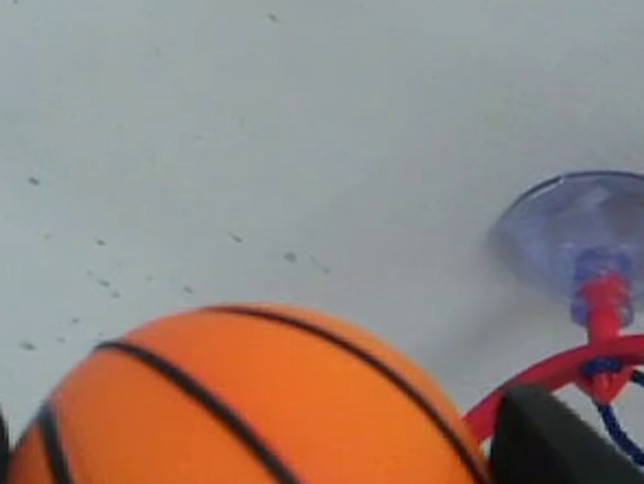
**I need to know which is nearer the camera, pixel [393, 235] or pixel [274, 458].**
Pixel [274, 458].

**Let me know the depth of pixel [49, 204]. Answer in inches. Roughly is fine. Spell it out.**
Nine inches.

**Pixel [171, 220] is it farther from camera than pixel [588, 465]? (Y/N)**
Y.

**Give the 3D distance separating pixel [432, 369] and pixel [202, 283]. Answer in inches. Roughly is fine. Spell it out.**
Two inches.

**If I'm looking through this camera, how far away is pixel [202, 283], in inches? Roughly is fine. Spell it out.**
Ten inches.

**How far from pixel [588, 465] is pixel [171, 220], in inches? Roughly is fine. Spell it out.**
Six inches.

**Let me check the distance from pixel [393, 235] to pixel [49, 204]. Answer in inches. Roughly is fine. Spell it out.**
Three inches.

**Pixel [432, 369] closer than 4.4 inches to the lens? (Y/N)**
N.

